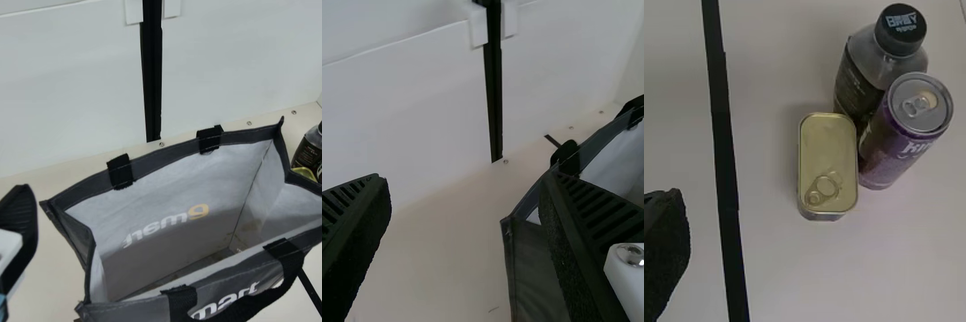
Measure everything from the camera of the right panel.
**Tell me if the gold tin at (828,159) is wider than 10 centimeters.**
no

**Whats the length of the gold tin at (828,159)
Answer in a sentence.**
Lengthwise, the gold tin at (828,159) comes in at around 10.3 centimeters.

